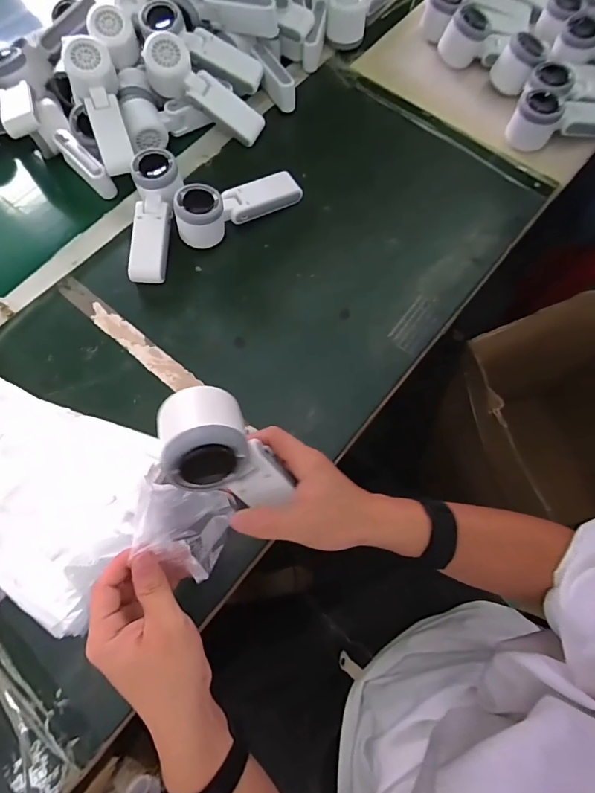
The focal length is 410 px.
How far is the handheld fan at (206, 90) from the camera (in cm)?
56.7
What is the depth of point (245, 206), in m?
0.502
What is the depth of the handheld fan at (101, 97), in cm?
53.7
